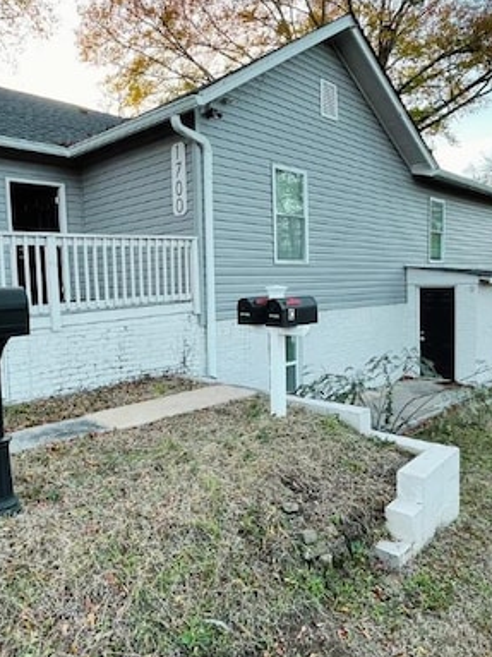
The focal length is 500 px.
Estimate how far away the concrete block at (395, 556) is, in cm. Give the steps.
Endpoints: (373, 548), (415, 555)
Real size: about 25.5 cm
Apparent size = sqrt((415 - 373)^2 + (555 - 548)^2) = 43 px
Distance from the camera = focal length * real size / apparent size = 500 * 25.5 / 43 = 296.5 cm
